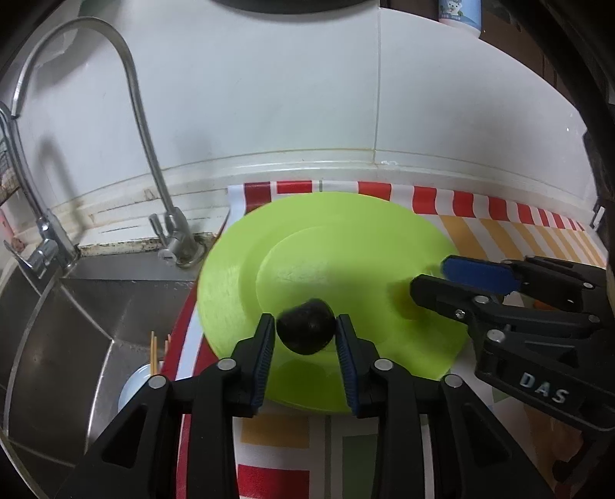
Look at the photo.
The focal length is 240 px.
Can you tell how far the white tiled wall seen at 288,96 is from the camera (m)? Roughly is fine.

0.21 metres

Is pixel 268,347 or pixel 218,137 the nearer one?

pixel 268,347

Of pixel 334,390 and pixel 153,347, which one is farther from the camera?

pixel 153,347

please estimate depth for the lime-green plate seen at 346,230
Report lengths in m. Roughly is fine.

0.23 metres

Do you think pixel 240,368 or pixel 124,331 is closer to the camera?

pixel 240,368

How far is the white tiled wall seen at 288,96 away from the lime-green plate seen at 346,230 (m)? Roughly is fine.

0.16 metres

